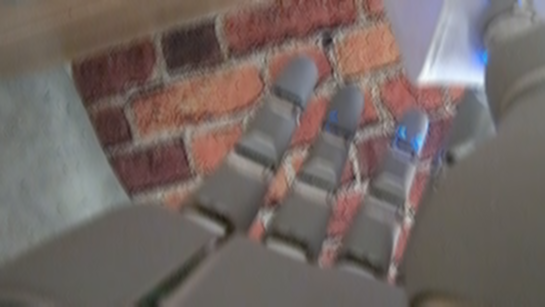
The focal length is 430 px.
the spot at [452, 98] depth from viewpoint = 23 inches
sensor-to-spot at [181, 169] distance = 28 inches
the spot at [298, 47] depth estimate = 25 inches
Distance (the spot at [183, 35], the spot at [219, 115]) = 5 inches
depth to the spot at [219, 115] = 27 inches
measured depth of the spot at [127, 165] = 28 inches
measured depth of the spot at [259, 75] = 26 inches
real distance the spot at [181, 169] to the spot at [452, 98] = 16 inches
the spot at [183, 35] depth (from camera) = 26 inches
